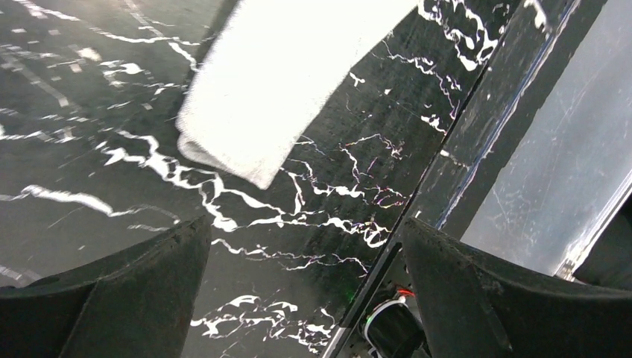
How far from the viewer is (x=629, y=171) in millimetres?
601

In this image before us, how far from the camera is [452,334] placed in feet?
0.32

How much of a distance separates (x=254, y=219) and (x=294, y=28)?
15.3 centimetres

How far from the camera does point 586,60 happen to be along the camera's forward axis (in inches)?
15.53

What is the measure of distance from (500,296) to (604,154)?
639 millimetres

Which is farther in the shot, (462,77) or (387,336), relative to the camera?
(387,336)

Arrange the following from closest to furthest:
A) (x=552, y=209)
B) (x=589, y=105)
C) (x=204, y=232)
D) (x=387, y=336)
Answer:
(x=204, y=232), (x=387, y=336), (x=589, y=105), (x=552, y=209)

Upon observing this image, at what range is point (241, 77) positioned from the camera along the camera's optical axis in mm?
216

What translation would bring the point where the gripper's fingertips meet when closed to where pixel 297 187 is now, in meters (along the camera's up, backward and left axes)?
(0.013, -0.133, 0.008)

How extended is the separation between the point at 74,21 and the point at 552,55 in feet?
1.48

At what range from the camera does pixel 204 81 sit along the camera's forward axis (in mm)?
209

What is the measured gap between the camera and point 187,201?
0.798ft

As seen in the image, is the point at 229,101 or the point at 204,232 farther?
the point at 229,101

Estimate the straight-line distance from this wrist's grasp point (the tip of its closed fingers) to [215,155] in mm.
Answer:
113

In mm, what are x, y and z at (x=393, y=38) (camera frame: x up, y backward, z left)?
(118, -264, -68)

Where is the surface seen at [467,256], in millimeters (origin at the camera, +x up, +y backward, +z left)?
(-22, -93, -46)

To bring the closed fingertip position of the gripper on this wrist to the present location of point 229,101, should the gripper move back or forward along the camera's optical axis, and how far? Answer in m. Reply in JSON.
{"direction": "forward", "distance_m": 0.069}

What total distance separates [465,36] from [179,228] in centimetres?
30.3

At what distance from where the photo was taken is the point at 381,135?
30.0 centimetres

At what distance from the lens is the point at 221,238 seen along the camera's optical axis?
269 millimetres

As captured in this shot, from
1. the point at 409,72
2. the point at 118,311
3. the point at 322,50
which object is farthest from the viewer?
the point at 409,72

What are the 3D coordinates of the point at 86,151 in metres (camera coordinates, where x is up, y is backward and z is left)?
(0.020, -0.201, 0.141)

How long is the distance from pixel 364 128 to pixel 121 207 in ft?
0.66

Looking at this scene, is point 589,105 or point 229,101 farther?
point 589,105

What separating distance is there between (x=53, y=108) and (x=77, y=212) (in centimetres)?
6.9

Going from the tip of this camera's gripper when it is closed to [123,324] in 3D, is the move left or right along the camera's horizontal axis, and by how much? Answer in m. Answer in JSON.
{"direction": "left", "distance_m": 0.044}

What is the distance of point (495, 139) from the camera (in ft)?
1.24
